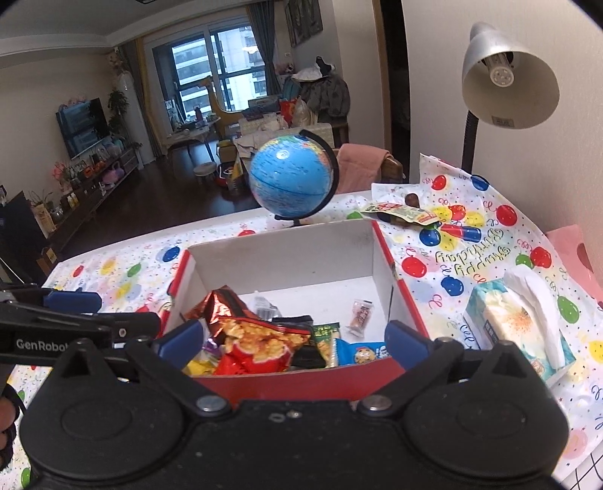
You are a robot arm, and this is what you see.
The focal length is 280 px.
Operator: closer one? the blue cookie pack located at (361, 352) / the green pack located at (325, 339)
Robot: The blue cookie pack.
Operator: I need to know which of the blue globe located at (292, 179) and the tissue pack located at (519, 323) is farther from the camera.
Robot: The blue globe.
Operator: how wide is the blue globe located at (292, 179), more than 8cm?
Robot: Yes.
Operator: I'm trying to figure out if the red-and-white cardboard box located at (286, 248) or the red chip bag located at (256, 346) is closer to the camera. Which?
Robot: The red chip bag.
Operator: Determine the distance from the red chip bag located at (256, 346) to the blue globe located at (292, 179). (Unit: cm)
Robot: 24.7cm.
